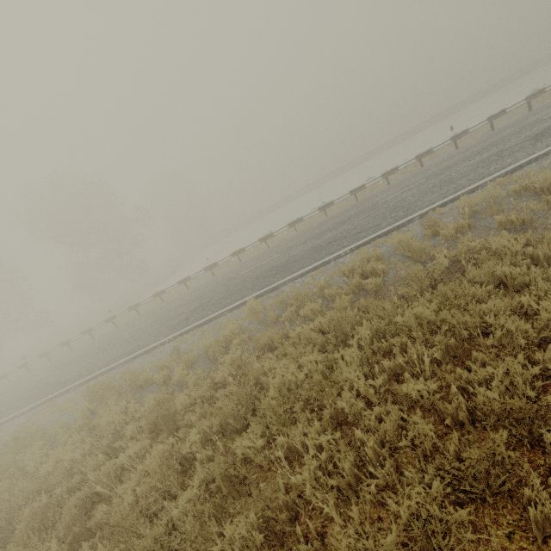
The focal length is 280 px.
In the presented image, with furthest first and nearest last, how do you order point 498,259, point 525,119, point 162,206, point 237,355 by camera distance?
point 162,206 > point 525,119 > point 237,355 > point 498,259

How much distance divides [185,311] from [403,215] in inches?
392

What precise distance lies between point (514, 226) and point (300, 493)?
674 cm

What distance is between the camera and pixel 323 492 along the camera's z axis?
325cm

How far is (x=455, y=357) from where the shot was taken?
4.09m

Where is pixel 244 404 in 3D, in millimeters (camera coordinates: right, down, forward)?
(-585, 2396, 5129)

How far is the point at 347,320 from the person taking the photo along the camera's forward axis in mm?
5777

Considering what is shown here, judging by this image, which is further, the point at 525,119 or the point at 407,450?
the point at 525,119

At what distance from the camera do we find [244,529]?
9.38 ft

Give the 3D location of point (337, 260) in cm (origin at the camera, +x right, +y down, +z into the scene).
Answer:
(213, -52, 952)

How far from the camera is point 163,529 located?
11.6ft

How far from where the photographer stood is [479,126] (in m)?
14.8

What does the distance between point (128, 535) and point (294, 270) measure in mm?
8090

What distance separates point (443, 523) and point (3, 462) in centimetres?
1044

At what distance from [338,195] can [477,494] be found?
1094 inches

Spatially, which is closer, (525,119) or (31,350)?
(525,119)

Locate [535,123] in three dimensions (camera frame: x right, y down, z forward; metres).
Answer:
(10.83, -6.32, 11.46)

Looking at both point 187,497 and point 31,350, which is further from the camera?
point 31,350

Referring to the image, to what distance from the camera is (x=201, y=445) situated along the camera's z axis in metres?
5.09

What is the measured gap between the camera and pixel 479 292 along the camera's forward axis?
448 cm

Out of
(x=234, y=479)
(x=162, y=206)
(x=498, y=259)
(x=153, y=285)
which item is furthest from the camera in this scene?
(x=162, y=206)
